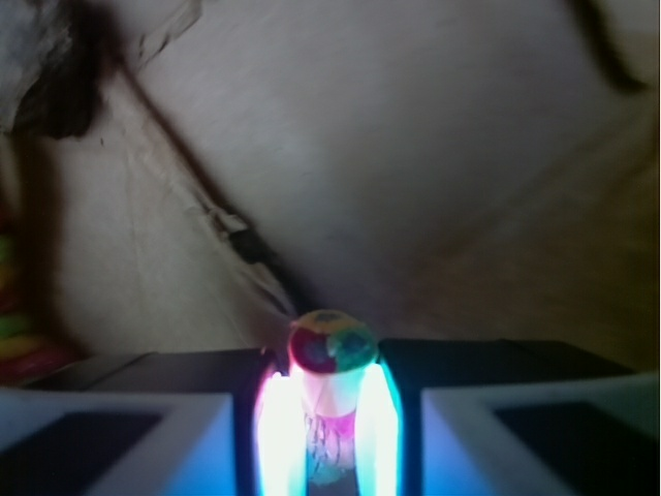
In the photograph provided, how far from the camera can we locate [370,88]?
8.7cm

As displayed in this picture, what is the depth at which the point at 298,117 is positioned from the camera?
91 mm

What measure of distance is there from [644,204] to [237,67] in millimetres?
119

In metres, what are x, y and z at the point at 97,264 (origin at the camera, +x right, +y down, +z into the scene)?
(-0.071, 0.004, 0.109)

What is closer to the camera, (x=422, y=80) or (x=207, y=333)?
(x=422, y=80)

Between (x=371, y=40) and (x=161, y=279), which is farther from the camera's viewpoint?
(x=161, y=279)

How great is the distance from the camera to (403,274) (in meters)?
0.101

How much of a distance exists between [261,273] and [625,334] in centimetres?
11.6

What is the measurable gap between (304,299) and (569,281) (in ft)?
0.259

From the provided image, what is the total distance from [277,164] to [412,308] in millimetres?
58

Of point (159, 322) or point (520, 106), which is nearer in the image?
point (520, 106)

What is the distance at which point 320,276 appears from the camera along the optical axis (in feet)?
0.341

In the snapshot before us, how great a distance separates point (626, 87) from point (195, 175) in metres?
0.120

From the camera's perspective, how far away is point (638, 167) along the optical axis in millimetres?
85

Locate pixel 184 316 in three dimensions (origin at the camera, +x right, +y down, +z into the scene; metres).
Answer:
(-0.042, 0.021, 0.110)

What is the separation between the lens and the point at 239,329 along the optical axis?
0.363 feet

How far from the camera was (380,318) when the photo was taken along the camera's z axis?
0.106m

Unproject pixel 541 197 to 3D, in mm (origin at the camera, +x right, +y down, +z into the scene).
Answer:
(63, -15, 92)

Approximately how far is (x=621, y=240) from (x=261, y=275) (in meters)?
0.106

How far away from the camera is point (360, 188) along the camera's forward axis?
9.6 centimetres

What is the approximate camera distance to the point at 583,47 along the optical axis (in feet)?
0.257
